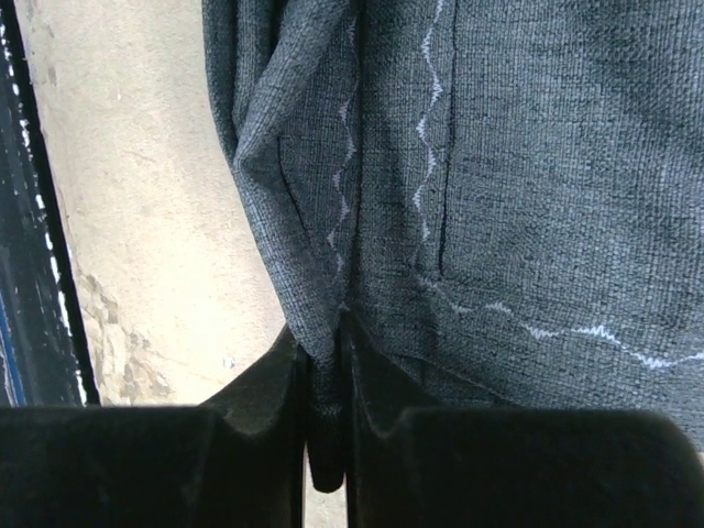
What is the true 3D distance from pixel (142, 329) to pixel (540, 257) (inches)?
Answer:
The distance separating pixel (142, 329) and pixel (540, 257) is roughly 7.0 inches.
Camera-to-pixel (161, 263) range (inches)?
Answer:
Relative to the camera, pixel (161, 263) sits at a depth of 8.1 inches.
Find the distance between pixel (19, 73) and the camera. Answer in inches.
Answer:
The scene depth at pixel (19, 73) is 9.2 inches.
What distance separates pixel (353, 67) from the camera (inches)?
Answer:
Pixel (353, 67) lies at roughly 5.4 inches from the camera.
